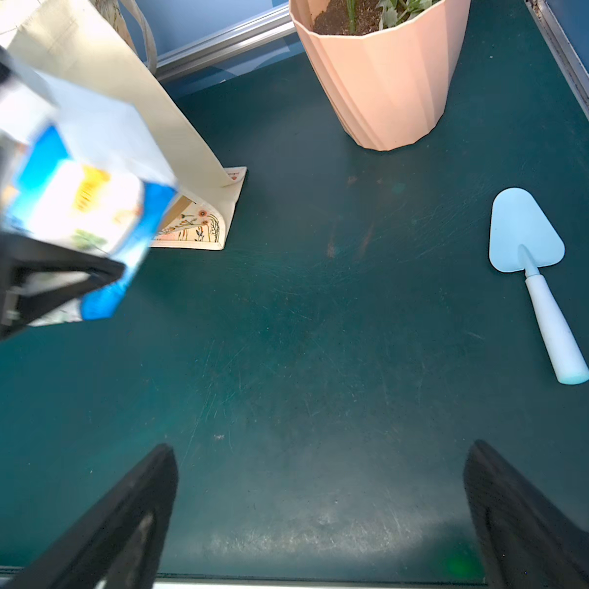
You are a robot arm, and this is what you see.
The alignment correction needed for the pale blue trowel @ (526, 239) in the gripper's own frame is 23.8 cm to the right and 4.1 cm down.
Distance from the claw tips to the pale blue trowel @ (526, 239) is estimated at 37.7 cm.
